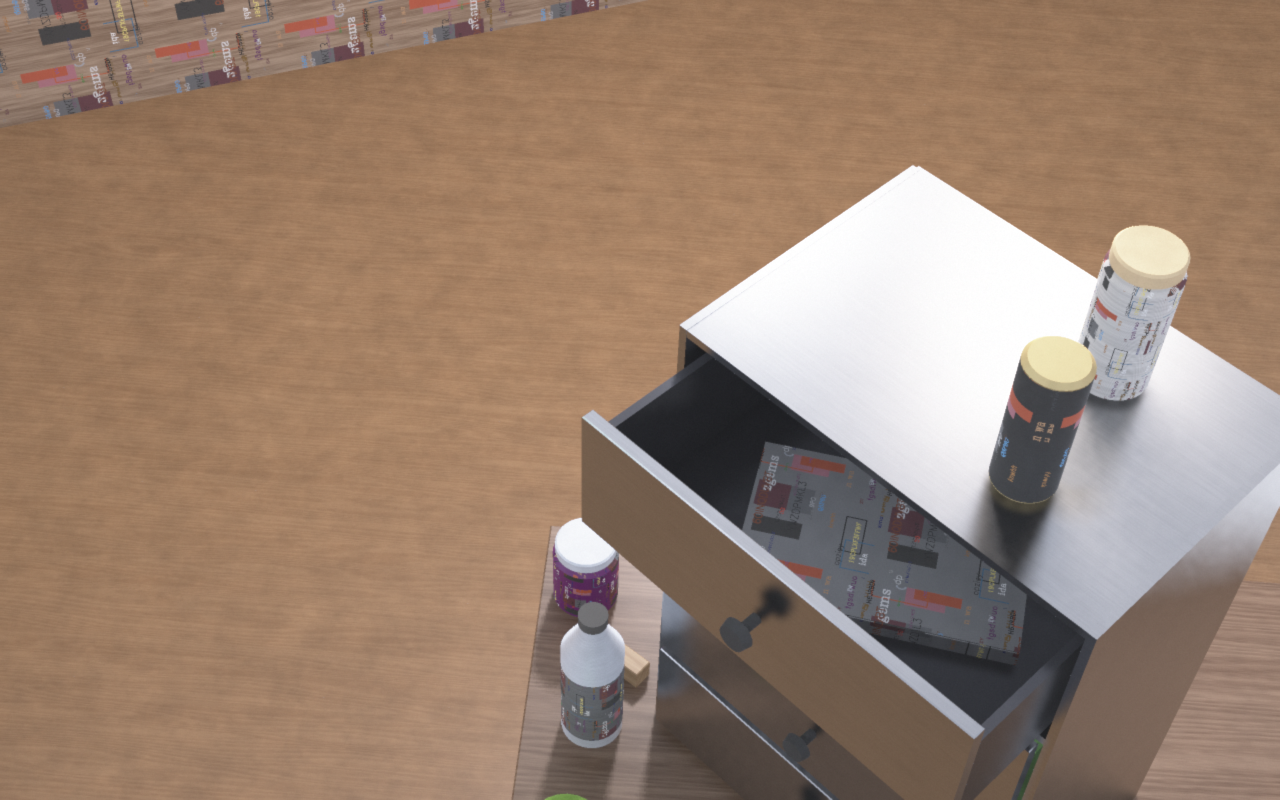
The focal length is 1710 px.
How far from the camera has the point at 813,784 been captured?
63.91 inches

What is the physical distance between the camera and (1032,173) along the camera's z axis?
3.75m

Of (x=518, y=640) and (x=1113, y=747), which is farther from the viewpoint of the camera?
(x=518, y=640)

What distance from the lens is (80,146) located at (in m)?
3.73

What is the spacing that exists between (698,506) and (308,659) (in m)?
1.74

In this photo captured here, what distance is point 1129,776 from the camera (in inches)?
65.94

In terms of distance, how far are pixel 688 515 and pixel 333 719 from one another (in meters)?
1.66

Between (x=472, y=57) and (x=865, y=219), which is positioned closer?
(x=865, y=219)

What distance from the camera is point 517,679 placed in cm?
285.9

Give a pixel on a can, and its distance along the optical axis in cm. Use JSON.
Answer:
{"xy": [1041, 418], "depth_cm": 120.6}

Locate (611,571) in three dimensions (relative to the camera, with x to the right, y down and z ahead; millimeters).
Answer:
(-31, 187, 1864)

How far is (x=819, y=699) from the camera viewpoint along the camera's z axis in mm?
1292

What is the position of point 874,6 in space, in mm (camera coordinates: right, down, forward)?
(568, -953, 4145)

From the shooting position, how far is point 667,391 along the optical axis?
139.6 centimetres

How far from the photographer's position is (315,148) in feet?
12.28

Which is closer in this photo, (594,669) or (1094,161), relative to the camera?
(594,669)

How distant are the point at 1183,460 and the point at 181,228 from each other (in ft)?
8.74

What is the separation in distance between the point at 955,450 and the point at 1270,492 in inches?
10.31
